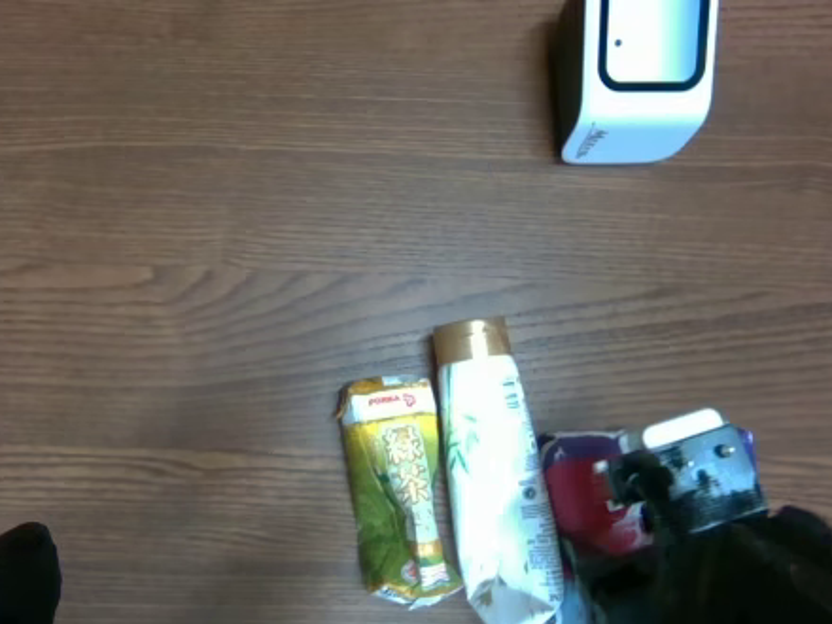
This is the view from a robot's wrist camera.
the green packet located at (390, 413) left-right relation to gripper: Right.
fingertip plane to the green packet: 244 millimeters.
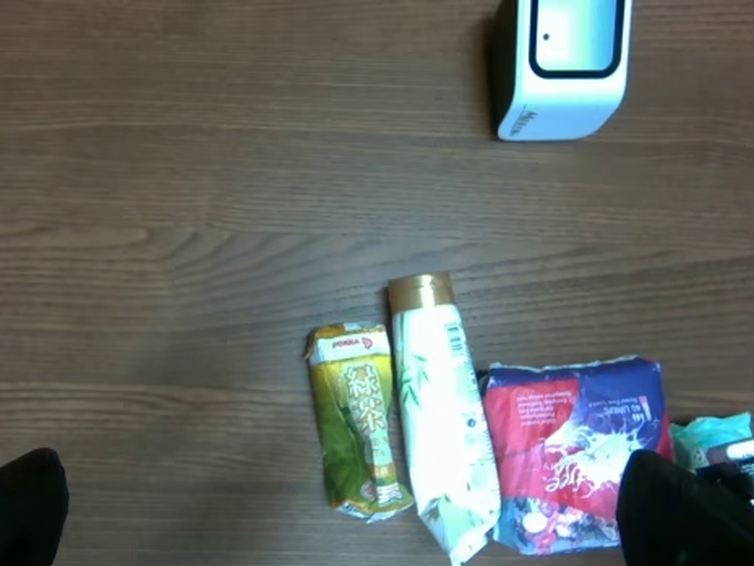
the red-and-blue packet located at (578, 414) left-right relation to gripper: Right.
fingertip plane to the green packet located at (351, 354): 244 millimeters.
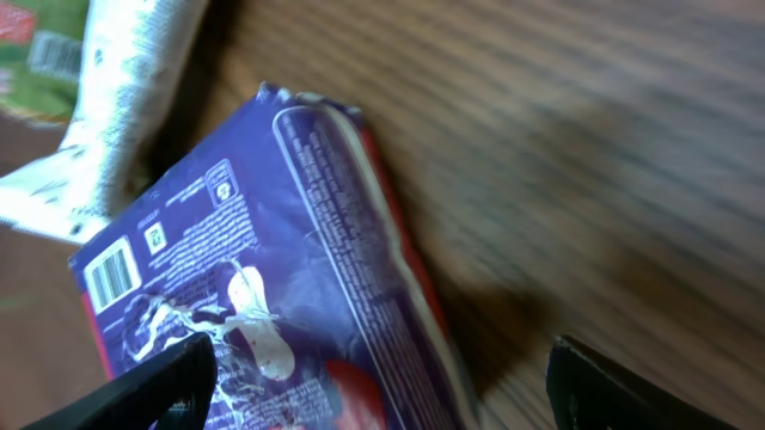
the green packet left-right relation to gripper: Left.
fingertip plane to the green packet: 117 millimeters.
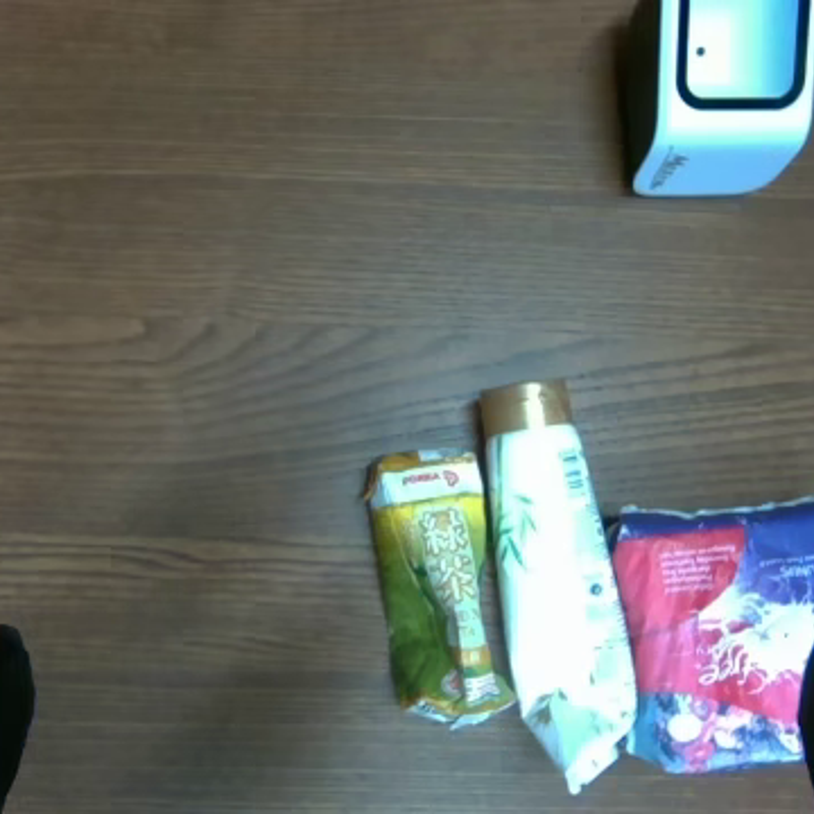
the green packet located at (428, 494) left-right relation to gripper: Right.
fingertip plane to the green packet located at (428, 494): 244 millimeters.
